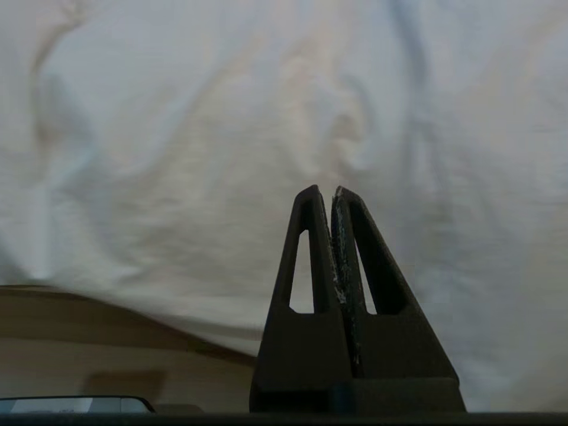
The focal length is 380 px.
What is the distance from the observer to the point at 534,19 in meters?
0.312

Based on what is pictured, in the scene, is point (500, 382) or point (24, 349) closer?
point (500, 382)

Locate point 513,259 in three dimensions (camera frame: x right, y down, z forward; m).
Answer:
(0.173, 0.035, 0.277)

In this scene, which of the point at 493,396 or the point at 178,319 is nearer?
the point at 493,396

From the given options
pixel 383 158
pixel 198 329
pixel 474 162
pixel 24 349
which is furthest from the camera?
pixel 24 349

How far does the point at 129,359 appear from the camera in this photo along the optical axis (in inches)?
31.18

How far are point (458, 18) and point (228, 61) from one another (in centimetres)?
21.5

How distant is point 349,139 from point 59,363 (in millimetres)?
789

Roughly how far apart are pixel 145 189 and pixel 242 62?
15.0cm

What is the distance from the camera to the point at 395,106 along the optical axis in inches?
13.23

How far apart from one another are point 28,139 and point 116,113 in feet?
0.318

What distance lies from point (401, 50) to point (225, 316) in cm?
31.1

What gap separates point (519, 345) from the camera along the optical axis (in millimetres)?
282

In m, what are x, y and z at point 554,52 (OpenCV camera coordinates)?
(0.220, -0.130, 0.297)

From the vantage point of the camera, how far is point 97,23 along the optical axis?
0.397 m

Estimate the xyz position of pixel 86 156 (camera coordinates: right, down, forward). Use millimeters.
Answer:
(-173, -50, 342)

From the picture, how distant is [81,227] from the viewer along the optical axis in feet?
1.140

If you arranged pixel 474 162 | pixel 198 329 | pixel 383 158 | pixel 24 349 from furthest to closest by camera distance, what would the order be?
pixel 24 349, pixel 198 329, pixel 383 158, pixel 474 162

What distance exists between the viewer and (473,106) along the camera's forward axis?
11.51 inches

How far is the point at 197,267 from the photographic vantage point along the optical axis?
357 mm

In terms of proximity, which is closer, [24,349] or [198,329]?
[198,329]

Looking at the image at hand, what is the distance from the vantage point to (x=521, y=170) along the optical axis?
0.276m

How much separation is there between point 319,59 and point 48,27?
11.18 inches
